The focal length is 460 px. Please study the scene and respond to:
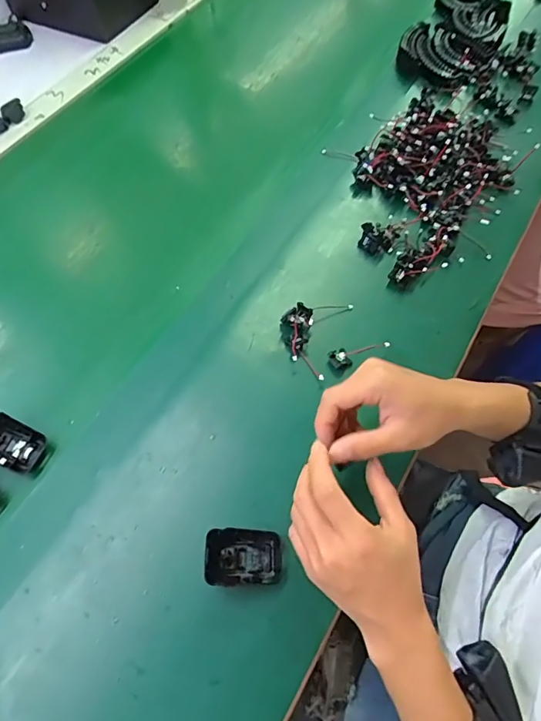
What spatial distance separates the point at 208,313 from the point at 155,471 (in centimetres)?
18.5

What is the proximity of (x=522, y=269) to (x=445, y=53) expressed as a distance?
36.1cm

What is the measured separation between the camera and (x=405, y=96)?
2.316 feet

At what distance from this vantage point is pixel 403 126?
0.599m

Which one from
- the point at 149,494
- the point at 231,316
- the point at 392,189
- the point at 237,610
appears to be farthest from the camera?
the point at 392,189

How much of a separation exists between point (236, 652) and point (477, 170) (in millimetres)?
621

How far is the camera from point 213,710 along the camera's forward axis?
37.0cm

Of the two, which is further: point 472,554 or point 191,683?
point 472,554

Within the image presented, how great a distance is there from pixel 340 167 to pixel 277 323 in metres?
0.267

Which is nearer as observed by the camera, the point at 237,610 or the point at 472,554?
the point at 237,610

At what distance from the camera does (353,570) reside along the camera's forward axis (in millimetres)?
321

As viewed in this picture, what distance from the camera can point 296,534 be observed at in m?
0.365

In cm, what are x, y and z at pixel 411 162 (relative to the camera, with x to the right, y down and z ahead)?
(18.3, -25.6, 59.5)

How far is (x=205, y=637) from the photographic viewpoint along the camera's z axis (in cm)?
39.3

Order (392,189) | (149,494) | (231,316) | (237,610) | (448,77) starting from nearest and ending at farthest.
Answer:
(237,610)
(149,494)
(231,316)
(392,189)
(448,77)

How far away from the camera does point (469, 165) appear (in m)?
0.615

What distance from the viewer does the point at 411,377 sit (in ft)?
1.225

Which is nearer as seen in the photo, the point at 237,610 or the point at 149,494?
the point at 237,610

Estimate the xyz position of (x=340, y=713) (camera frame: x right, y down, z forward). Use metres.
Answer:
(0.072, 0.366, 0.477)

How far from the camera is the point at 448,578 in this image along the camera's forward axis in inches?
19.15

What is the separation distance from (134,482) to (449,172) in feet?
1.785

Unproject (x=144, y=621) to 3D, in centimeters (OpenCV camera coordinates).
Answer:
(-10.8, 22.4, 39.7)

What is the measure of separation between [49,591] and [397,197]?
0.584 m
